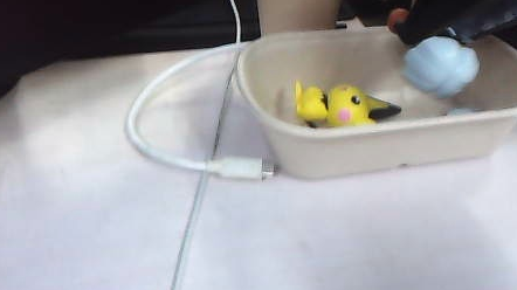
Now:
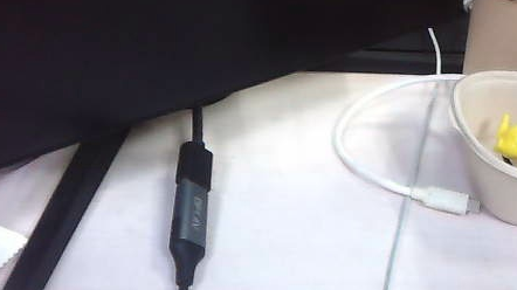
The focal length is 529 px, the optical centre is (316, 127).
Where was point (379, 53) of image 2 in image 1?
[177, 29]
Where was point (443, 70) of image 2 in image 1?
[243, 38]
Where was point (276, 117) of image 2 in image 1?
[61, 111]
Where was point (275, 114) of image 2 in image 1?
[60, 108]
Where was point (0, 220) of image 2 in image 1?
out of view
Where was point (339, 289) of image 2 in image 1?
[127, 281]
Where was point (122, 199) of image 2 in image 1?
out of view
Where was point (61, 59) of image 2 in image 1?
out of view
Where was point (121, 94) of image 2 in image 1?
out of view
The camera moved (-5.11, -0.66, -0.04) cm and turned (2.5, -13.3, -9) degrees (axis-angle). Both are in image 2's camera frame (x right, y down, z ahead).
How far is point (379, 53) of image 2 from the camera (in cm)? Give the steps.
Match in image 1: (177, 29)
Lens distortion: small
With the camera's turn undone = (177, 29) rotated by (-2.5, 13.3, 9) degrees = (317, 45)
Shift in x = 317 - 379 = -62 px
Pixels from centre = 317 - 316 = 1 px
Depth = (focal length * move right - pixels from centre * move ahead) / shift = (529 * (-5.11) - 1 * (-0.04)) / (-62) = (-2703.19 - (-0.04)) / (-62) = -2703.15 / (-62) = 43.6 cm
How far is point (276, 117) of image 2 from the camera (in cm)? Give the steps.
Match in image 1: (61, 111)
Lens distortion: small
With the camera's turn undone = (61, 111) rotated by (-2.5, 13.3, 9) degrees = (203, 107)
Shift in x = 203 - 276 = -73 px
Pixels from centre = 203 - 316 = -113 px
Depth = (focal length * move right - pixels from centre * move ahead) / shift = (529 * (-5.11) - (-113) * (-0.04)) / (-73) = (-2703.19 - 4.52) / (-73) = -2707.71 / (-73) = 37.1 cm
